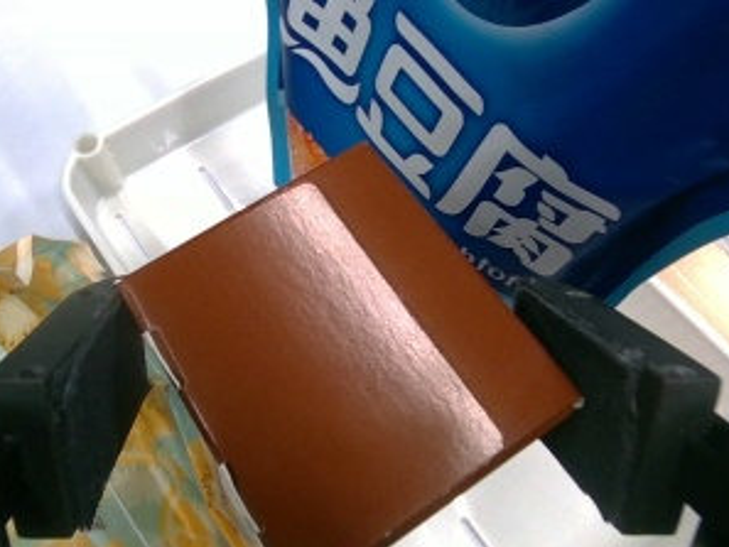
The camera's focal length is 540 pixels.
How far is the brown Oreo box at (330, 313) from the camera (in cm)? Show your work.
Real size: about 5.4 cm
Endpoints: (266, 200), (441, 507)
Size in pixels = sqrt((441 - 266)^2 + (507 - 200)^2) = 353 px
Depth = focal length * real size / size in pixels = 540 * 5.4 / 353 = 8.3 cm
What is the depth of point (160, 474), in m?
0.193
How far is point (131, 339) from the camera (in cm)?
9.2
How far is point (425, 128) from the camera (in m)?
0.146
